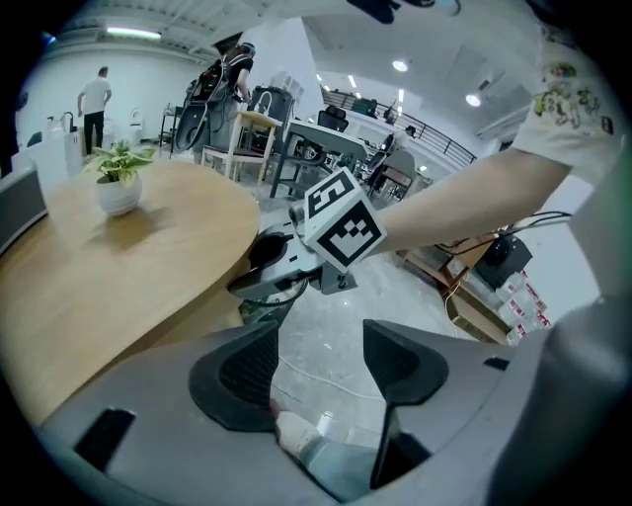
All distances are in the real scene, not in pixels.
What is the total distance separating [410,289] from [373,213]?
1.24 meters

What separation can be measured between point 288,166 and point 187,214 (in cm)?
218.5

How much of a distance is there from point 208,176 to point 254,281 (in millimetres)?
264

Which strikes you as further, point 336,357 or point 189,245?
point 336,357

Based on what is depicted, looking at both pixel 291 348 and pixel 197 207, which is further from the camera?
pixel 291 348

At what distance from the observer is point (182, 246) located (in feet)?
0.36

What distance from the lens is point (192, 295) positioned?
0.276 ft

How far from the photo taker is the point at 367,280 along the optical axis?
974 mm

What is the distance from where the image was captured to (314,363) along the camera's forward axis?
0.46m

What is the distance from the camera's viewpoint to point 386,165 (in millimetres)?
1788

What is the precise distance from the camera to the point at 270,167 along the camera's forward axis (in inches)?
71.44

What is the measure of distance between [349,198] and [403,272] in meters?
1.40

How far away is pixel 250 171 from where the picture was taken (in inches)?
77.69

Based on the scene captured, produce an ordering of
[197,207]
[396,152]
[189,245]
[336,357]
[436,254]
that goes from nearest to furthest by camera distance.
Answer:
[189,245] < [197,207] < [336,357] < [436,254] < [396,152]

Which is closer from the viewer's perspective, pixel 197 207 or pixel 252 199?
pixel 197 207

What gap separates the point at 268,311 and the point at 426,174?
303.66 inches

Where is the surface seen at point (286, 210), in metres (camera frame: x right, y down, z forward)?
(-0.319, -0.395, 1.396)

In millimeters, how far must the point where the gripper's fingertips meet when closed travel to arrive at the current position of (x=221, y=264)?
102

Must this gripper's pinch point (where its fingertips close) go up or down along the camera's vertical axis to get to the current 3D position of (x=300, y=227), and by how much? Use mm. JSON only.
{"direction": "up", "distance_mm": 78}

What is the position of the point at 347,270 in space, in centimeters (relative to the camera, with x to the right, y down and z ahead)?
(2.9, 2.1, 15.5)

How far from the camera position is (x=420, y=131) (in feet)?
14.50

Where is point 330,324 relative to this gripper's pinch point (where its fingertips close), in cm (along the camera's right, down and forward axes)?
(3.8, 27.0, 50.0)

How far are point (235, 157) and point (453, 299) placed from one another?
79.84 inches

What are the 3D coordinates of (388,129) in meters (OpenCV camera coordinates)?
(2.842, -5.001, 4.833)

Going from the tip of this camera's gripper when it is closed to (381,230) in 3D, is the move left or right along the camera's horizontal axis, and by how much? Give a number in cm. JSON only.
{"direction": "right", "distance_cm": 5.3}

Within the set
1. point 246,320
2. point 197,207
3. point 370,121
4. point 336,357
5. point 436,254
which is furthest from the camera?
point 370,121

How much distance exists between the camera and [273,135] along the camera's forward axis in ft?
3.12
